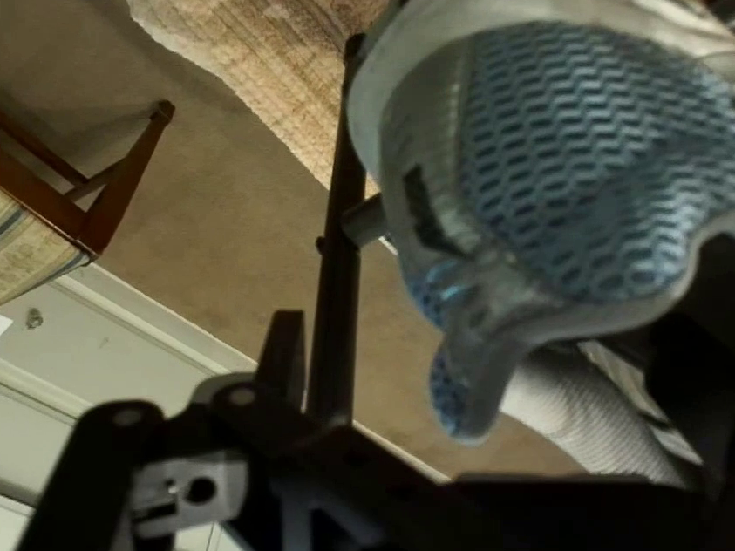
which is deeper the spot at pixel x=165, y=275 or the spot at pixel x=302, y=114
The spot at pixel x=165, y=275.
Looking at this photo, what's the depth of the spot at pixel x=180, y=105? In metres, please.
1.27 meters.
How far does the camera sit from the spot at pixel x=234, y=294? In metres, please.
1.66 meters.
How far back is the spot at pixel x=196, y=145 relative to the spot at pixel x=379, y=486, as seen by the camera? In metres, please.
1.25 meters.
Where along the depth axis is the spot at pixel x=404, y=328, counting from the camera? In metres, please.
1.69 meters.
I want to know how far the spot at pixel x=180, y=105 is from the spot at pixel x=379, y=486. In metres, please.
1.30 meters.
